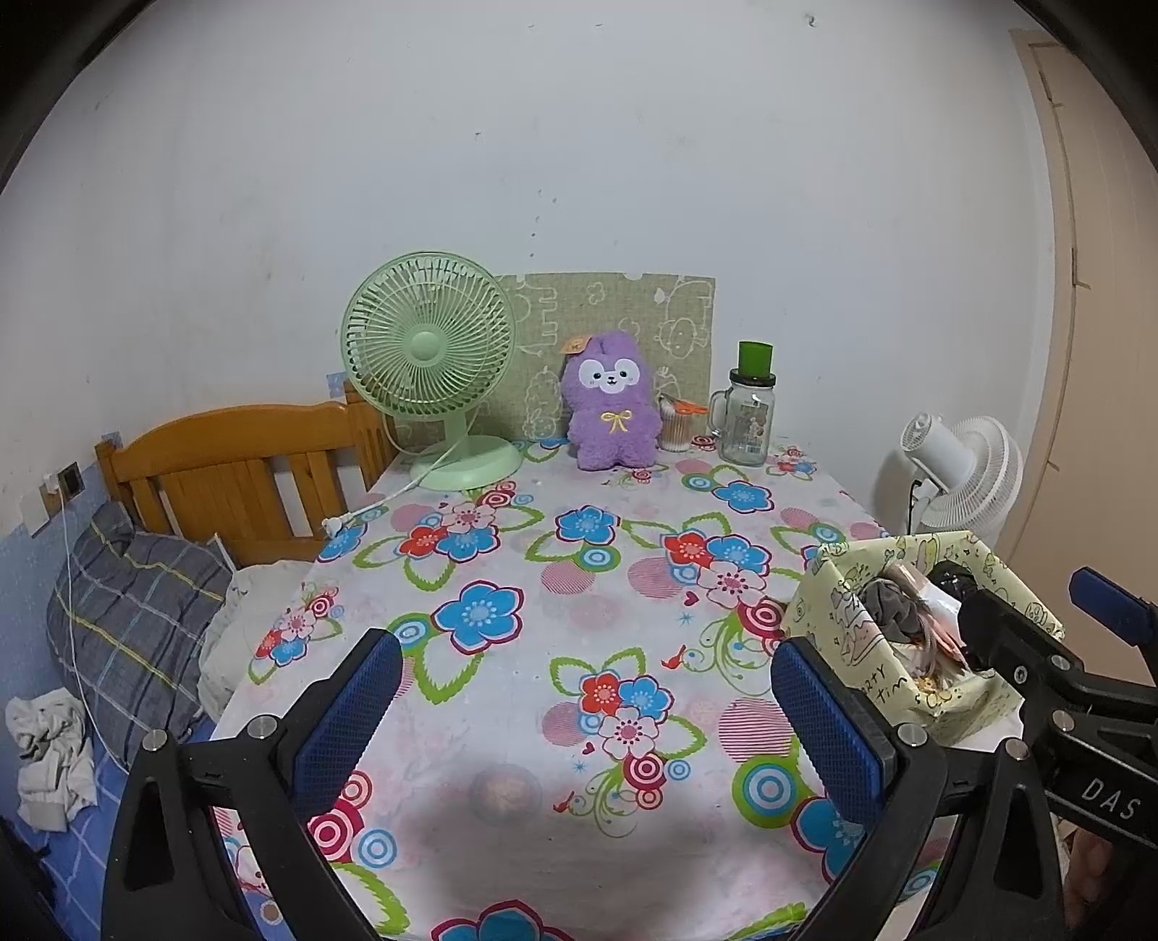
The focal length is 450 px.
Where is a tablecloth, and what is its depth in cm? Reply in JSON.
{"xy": [506, 652], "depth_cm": 35.2}
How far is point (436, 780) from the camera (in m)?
0.24
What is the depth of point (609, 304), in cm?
67.8
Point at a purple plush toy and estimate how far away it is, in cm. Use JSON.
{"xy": [611, 402], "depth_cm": 63.5}
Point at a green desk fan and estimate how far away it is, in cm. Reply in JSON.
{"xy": [435, 362], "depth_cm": 48.4}
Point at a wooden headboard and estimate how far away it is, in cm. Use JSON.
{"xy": [239, 470], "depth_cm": 72.2}
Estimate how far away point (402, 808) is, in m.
0.22
